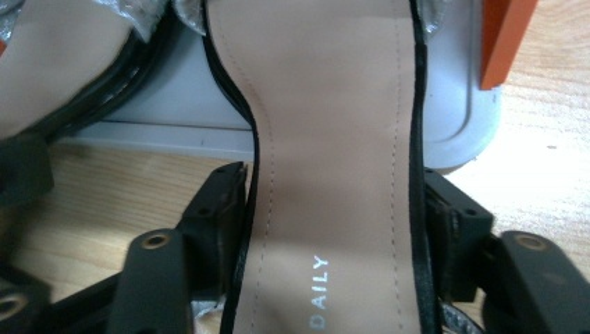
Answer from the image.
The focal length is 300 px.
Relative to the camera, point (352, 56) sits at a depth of 0.09 m.
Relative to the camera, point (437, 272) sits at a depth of 0.07 m.
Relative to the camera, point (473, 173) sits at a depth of 0.11 m.
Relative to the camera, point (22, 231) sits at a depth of 0.15 m.
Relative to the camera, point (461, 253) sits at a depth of 0.07 m.
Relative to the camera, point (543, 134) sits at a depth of 0.11 m.
